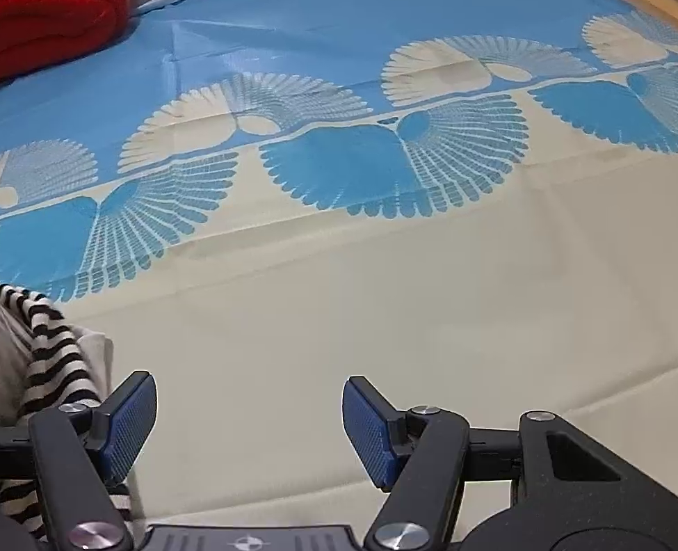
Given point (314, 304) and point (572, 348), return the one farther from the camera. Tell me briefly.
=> Of point (314, 304) and point (572, 348), the more distant from the viewpoint is point (314, 304).
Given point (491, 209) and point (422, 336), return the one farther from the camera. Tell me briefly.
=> Of point (491, 209) and point (422, 336), the more distant from the viewpoint is point (491, 209).
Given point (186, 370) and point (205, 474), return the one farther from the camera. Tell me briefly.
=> Of point (186, 370) and point (205, 474), the more distant from the viewpoint is point (186, 370).
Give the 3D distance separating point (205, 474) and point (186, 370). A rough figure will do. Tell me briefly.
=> The distance from point (205, 474) to point (186, 370) is 8 cm.
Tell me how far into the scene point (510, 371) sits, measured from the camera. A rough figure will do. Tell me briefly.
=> Along the camera's viewing axis, point (510, 371) is 31 cm out.
